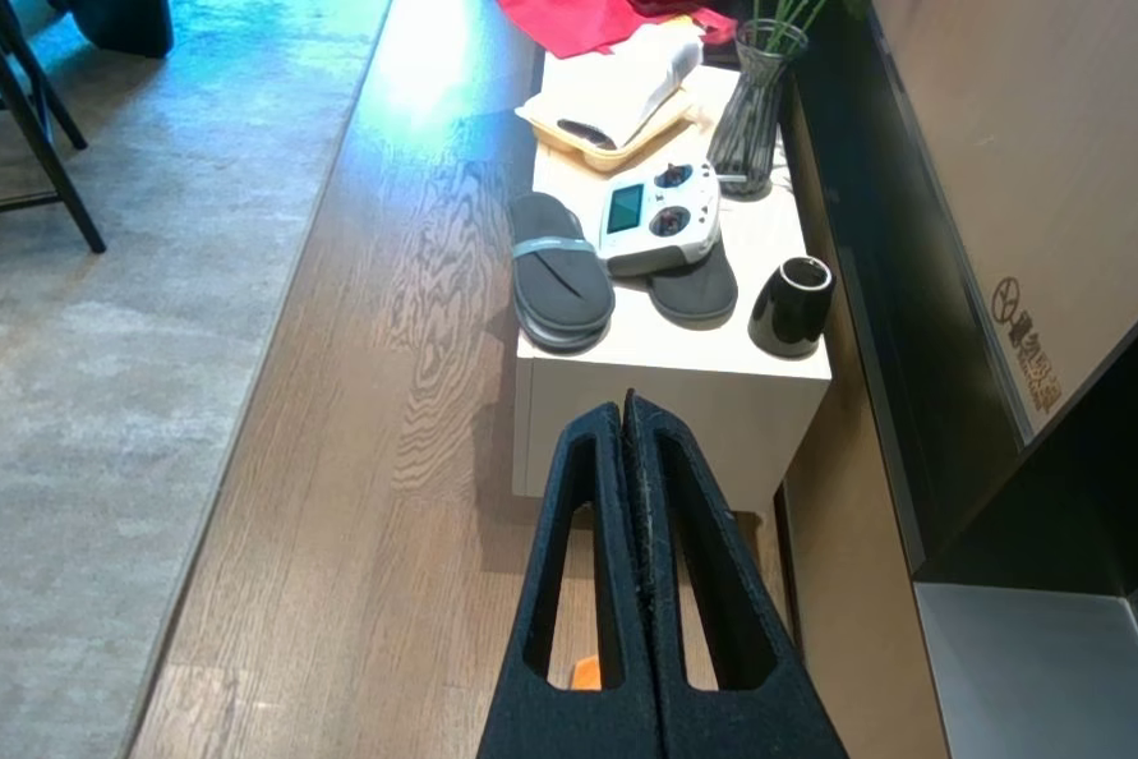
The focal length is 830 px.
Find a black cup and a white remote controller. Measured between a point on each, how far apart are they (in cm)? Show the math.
Black cup: at (789, 308), depth ≈ 97.0 cm
White remote controller: at (659, 221), depth ≈ 104.3 cm
Difference in the image plane ≈ 18.9 cm
Depth difference = 104.3 - 97.0 = 7.3 cm
Straight-line distance = sqrt(difference in the image plane^2 + depth difference^2) = sqrt(18.9^2 + 7.3^2) = 20.3 cm
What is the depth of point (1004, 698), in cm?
77.7
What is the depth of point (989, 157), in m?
0.783
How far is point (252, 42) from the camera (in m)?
2.116
